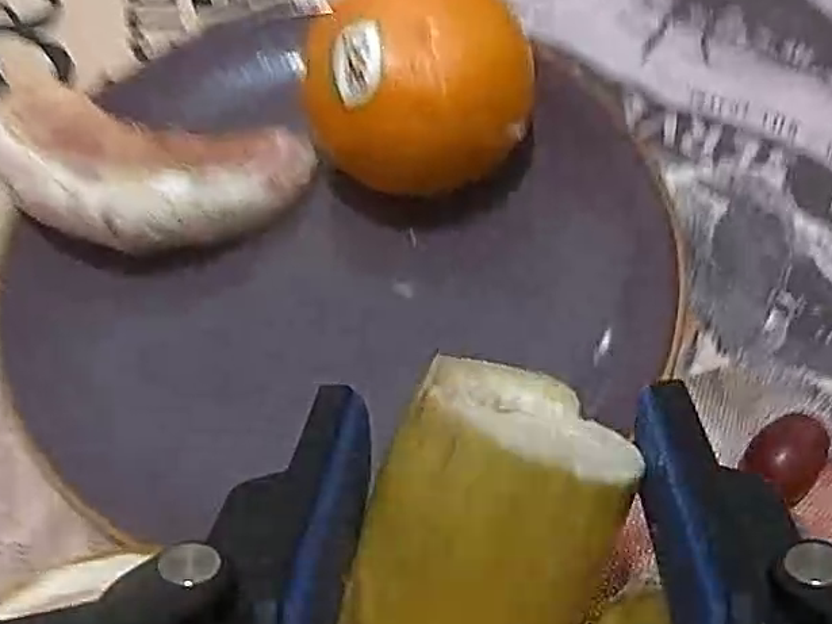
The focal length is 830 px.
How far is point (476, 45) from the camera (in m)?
0.223
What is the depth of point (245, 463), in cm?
18.9
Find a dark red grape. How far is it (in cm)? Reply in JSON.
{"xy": [788, 451], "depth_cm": 18.4}
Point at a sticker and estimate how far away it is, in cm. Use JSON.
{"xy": [359, 64], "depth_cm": 21.5}
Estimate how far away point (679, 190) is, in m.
0.255
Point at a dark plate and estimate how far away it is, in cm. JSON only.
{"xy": [181, 408], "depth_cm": 19.6}
